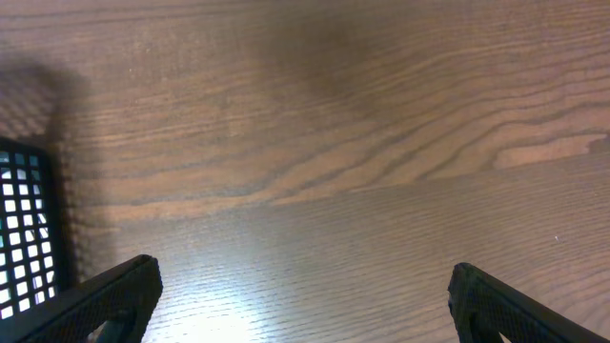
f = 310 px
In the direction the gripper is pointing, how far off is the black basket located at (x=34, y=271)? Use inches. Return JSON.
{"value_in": 4.4}
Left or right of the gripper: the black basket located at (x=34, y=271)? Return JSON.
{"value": "left"}
